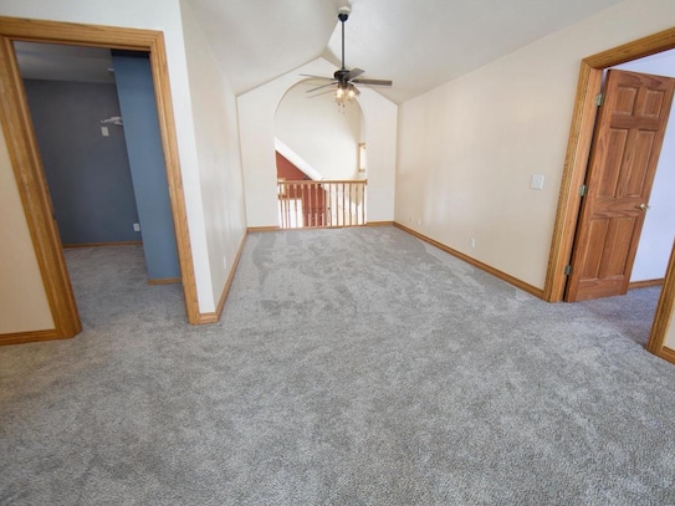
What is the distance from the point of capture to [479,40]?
3.19 m

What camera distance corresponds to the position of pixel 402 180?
618cm

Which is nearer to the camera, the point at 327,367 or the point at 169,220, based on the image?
the point at 327,367

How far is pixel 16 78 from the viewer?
2249 mm

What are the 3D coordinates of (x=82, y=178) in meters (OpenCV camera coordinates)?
(-3.70, -1.09, 5.02)

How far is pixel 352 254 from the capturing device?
4.66 m

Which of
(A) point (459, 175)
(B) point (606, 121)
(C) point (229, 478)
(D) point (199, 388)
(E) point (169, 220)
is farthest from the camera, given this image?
(A) point (459, 175)

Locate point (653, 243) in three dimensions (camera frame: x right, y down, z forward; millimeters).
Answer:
(3356, -104, 3174)

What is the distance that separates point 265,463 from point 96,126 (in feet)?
17.8

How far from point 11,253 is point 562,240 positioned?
4.35 meters

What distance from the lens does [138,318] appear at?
2.89 metres

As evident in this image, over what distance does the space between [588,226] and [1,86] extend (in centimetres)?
454

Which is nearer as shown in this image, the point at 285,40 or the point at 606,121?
the point at 606,121

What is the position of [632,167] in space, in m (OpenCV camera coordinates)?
(2.74, -0.80, 2.79)

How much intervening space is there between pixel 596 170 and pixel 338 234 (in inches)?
156

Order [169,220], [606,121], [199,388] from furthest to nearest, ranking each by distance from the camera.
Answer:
[169,220] → [606,121] → [199,388]

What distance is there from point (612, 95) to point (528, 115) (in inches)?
26.7

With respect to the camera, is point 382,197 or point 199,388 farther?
point 382,197

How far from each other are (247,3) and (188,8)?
0.50 meters

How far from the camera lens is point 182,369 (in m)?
2.17

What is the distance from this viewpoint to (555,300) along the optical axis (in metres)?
2.97

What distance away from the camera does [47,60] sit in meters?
3.82

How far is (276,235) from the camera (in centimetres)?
594
